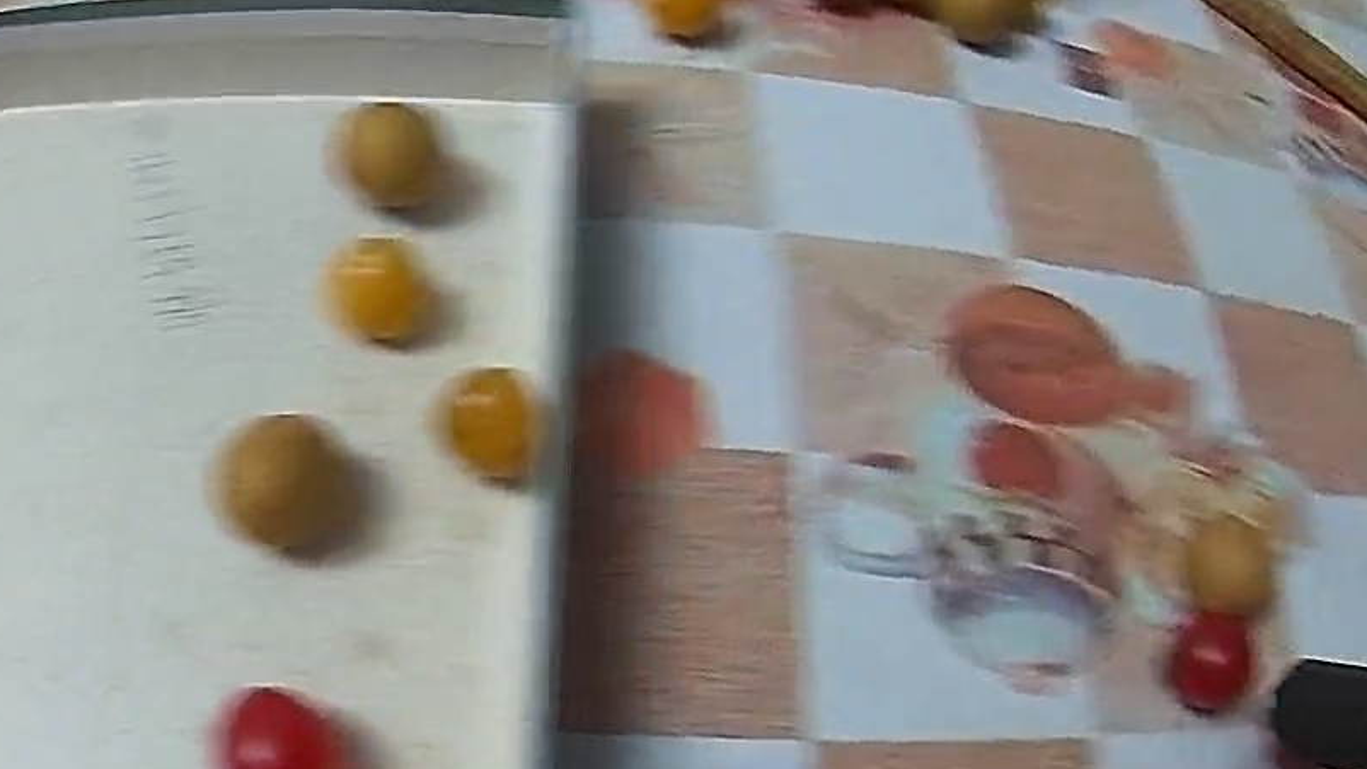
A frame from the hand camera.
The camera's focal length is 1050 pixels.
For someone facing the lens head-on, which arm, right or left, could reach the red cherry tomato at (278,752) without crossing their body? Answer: right
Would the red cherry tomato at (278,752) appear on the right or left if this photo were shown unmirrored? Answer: left
